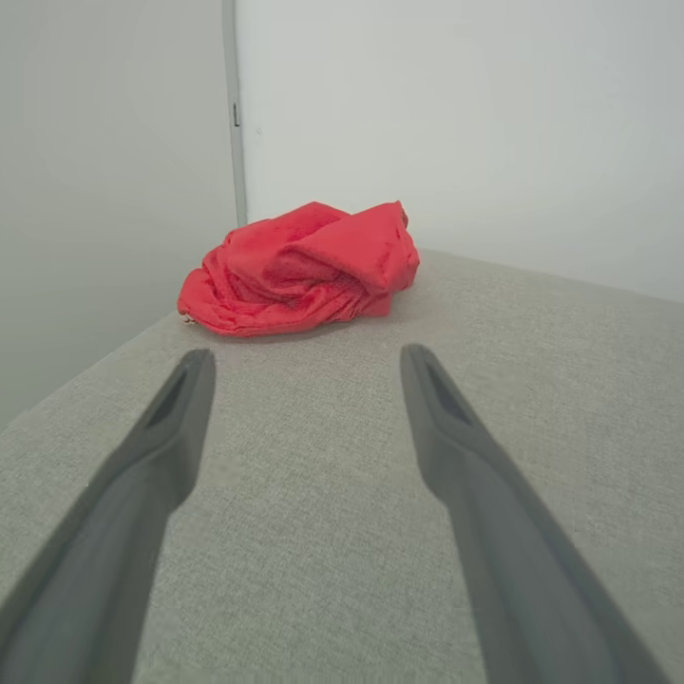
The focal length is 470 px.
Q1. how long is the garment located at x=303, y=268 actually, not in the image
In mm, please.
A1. 196

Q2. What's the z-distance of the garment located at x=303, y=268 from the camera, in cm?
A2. 35.4

